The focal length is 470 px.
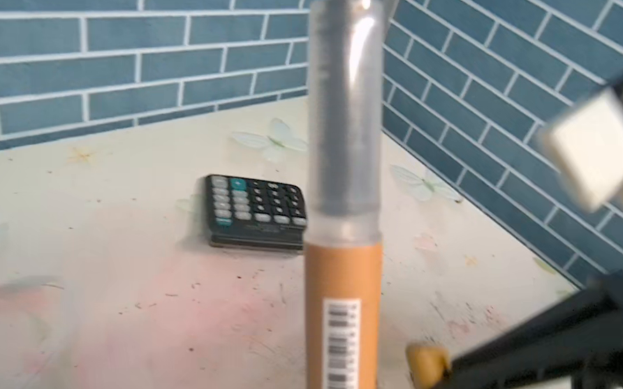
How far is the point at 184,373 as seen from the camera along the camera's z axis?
1.270 ft

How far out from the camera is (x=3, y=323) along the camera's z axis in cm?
38.2

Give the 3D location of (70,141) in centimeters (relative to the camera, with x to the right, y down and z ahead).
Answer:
(-27.6, -5.3, 56.8)

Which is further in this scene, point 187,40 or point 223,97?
point 223,97

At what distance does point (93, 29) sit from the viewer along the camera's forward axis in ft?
1.760

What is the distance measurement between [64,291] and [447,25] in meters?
0.649

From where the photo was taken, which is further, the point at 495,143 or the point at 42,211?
the point at 495,143

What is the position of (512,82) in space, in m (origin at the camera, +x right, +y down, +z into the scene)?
(0.307, -0.153, 0.715)

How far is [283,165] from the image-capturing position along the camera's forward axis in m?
0.655

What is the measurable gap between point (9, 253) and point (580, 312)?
45.5cm

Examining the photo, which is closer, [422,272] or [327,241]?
[327,241]

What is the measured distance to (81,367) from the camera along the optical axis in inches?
14.57

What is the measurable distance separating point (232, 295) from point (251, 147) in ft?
0.829

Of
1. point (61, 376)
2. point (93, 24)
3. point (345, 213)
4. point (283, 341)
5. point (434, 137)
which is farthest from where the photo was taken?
point (434, 137)

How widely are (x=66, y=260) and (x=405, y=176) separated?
47.2cm

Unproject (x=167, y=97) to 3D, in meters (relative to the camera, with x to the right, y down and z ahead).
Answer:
(-0.189, -0.115, 0.648)

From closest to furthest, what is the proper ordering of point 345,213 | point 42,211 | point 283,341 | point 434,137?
point 345,213
point 283,341
point 42,211
point 434,137

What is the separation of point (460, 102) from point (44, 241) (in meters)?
0.626

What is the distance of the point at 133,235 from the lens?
48.7 cm

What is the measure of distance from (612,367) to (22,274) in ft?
1.462

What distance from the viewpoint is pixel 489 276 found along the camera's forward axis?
599 mm

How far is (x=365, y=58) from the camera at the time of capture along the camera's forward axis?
65 millimetres

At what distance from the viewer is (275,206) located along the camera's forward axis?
0.544 metres
